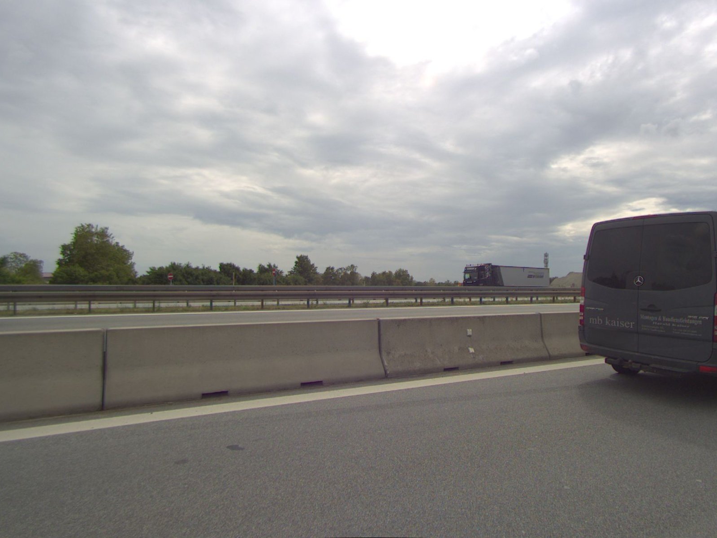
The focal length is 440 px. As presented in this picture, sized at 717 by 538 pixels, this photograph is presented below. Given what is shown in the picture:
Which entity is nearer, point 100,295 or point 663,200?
point 663,200

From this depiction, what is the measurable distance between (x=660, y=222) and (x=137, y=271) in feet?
210

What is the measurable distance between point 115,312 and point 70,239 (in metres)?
57.4

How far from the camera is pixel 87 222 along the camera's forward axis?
6273 cm

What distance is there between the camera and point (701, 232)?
478 centimetres

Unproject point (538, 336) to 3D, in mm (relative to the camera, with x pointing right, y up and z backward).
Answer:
(2365, -842, -5680)

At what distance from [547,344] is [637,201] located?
2.05 m

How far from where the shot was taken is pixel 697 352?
4.64 m

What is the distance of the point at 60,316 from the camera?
12966 millimetres

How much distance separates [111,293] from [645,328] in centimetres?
1601

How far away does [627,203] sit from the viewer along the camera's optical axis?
4770mm

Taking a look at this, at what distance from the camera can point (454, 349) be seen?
23.3 ft

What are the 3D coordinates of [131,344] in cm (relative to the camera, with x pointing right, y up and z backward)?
(-255, -82, -508)

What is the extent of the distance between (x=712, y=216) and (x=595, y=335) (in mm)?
1920

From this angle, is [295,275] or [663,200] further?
[295,275]

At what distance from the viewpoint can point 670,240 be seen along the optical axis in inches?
178

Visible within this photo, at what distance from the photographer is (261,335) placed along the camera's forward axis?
582 centimetres

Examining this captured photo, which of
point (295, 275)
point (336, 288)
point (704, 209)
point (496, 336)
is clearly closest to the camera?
point (704, 209)

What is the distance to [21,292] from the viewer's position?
14490mm

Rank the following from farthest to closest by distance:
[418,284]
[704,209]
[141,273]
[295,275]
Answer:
[295,275], [141,273], [418,284], [704,209]

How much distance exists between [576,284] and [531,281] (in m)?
0.58

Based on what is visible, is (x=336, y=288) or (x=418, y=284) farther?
(x=418, y=284)

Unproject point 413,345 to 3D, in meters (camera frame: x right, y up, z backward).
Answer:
(0.85, -1.15, -6.80)
